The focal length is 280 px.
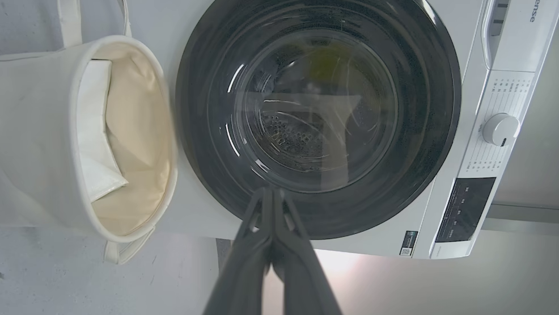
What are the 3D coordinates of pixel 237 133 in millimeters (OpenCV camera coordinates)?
(-82, -45, 549)

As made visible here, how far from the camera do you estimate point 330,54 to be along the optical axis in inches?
19.33

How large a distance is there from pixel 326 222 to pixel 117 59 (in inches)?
19.23

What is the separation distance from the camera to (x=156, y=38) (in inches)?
19.82

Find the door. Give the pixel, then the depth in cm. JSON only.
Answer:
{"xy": [315, 1], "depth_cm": 43.1}

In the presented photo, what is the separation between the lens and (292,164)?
57.4cm

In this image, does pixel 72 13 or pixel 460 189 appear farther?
pixel 460 189

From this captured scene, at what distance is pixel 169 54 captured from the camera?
510mm

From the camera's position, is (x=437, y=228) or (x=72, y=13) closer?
(x=72, y=13)

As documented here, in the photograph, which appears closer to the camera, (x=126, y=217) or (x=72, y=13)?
(x=72, y=13)

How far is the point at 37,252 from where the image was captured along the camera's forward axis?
0.486 m

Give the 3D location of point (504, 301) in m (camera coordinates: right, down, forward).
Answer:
(0.946, 0.603, 1.110)

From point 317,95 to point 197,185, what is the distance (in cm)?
31.8

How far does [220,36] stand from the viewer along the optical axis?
46.1 cm

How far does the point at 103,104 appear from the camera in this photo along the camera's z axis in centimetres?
53.0

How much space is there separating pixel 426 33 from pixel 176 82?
0.409 m

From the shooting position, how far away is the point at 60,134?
1.031 ft

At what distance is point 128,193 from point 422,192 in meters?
0.550
